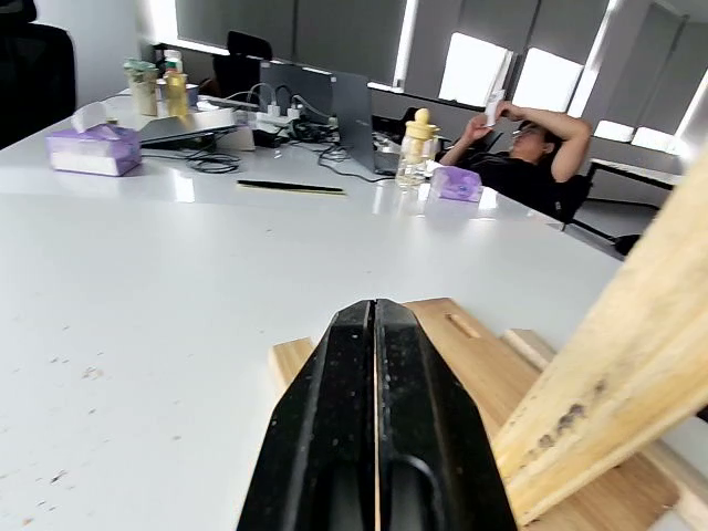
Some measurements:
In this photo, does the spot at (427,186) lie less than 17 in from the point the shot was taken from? No
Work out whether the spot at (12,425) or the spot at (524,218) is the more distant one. spot at (524,218)
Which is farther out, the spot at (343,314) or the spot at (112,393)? spot at (112,393)
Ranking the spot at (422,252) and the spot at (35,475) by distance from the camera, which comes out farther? spot at (422,252)
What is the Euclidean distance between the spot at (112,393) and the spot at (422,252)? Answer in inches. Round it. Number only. 16
